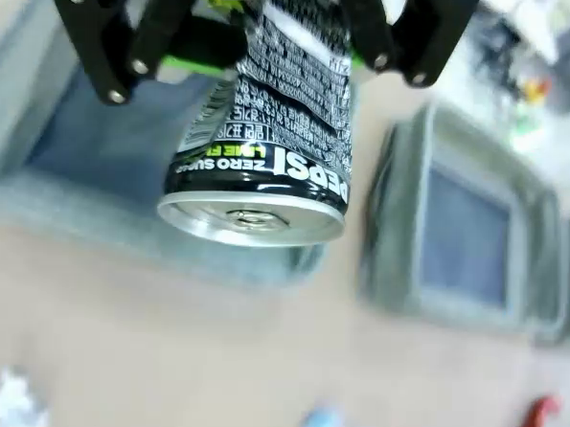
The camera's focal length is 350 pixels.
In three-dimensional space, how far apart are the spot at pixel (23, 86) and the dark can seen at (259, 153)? 8.9 in
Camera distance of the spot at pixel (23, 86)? 7.7 in
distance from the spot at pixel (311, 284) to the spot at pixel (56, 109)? 11.0 in
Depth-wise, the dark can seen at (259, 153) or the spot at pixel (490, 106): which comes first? the dark can seen at (259, 153)
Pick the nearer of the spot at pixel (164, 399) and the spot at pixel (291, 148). the spot at pixel (291, 148)
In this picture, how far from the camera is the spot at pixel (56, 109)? 9.8 in
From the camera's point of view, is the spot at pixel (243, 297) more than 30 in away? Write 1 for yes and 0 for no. 0
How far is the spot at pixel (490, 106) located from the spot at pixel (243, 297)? 29.9 in
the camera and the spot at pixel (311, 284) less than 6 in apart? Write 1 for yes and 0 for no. 0
